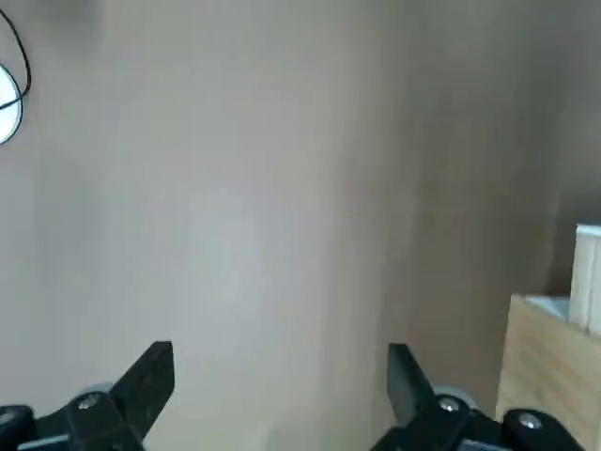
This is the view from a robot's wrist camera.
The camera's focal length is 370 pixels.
Operator: How far off is pixel (143, 116) from whoever took this picture? Tell me briefly.
Robot: It's roughly 0.565 m from the lens.
Operator: Quick one: depth of pixel (329, 187)? Tell me briefly.
Robot: Somewhere near 0.577 m.
Operator: Which has more distance from the camera: pixel (545, 344) or pixel (474, 381)? Tell me briefly.
Robot: Pixel (474, 381), I'd say.
Operator: Camera-to-pixel (524, 368) range? Tell me briefly.
Robot: Pixel (524, 368) sits about 0.556 m away.
Operator: If I'm looking through this camera, how far away is pixel (430, 20)? Tell me briefly.
Robot: Pixel (430, 20) sits about 0.537 m away.
Operator: Less than 1 m between the lens and pixel (192, 76)? Write 1 for yes and 0 for no.
Robot: 1
